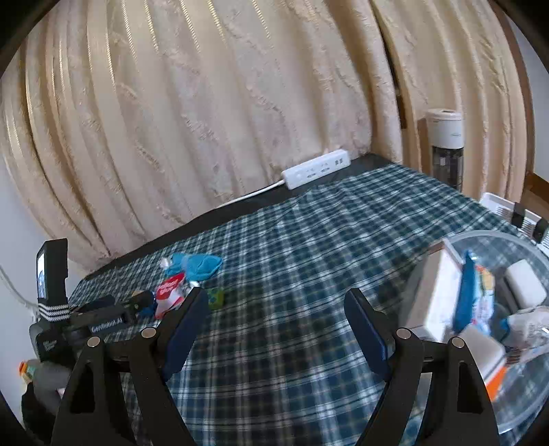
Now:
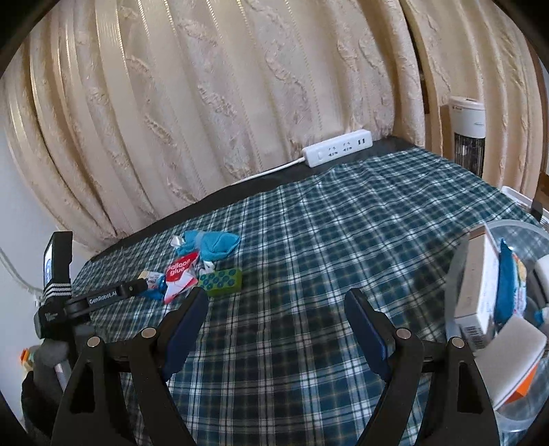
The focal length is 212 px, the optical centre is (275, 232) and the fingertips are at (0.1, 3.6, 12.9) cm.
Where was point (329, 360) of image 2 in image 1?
[296, 367]
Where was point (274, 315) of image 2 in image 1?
[250, 328]
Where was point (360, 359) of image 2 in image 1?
[325, 366]
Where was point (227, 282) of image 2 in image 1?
[210, 300]
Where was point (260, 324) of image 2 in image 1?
[238, 336]
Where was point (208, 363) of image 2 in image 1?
[193, 371]
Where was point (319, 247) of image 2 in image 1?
[292, 266]
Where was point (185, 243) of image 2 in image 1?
[172, 265]
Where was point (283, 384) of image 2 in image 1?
[257, 387]
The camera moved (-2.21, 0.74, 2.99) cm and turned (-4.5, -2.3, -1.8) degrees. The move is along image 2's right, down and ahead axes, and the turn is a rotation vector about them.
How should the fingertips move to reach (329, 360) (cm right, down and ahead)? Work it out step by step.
Same point in image 1: (296, 367)
Lens distortion: too large to triangulate
Estimated depth ≈ 15.3 cm
Right of the camera ≈ 4.6 cm
Down from the camera ≈ 10.9 cm
From the fingertips = (right, down, depth) - fingertips = (4.6, 10.9, 15.3) - (0.1, 3.6, 12.9) = (4.5, 7.3, 2.4) cm
Is that point where the fingertips would close? no
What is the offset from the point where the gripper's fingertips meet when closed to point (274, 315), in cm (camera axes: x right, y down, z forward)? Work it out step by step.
Same point in image 1: (250, 328)
Lens distortion: too large to triangulate
Estimated depth ≈ 21.0 cm
Right of the camera ≈ -0.1 cm
Down from the camera ≈ 8.6 cm
From the fingertips = (right, down, depth) - fingertips = (-0.1, 8.6, 21.0) - (0.1, 3.6, 12.9) = (-0.2, 5.0, 8.1) cm
Is that point where the fingertips would close? no
